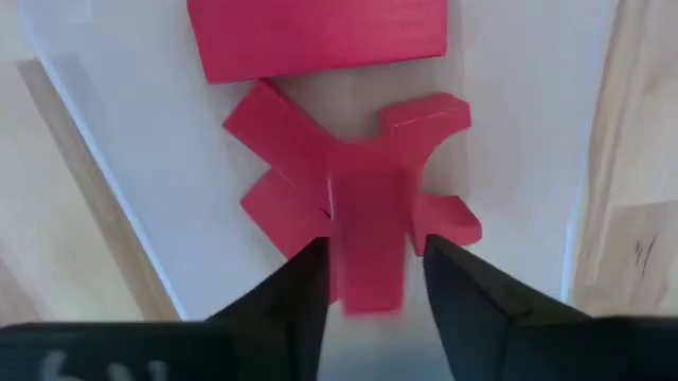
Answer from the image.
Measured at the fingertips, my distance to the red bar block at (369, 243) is 0.3 cm.
